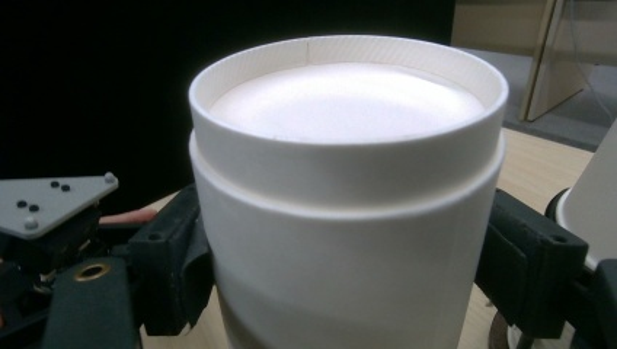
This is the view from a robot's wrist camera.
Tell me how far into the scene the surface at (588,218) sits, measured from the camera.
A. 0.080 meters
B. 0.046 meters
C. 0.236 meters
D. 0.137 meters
D. 0.137 meters
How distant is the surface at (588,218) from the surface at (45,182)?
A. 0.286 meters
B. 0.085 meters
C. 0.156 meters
A. 0.286 meters
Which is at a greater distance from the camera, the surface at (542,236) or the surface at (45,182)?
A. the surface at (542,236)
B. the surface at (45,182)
B. the surface at (45,182)
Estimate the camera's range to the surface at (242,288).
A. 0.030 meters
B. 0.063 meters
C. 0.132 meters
B. 0.063 meters
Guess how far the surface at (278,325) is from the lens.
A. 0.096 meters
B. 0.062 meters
B. 0.062 meters
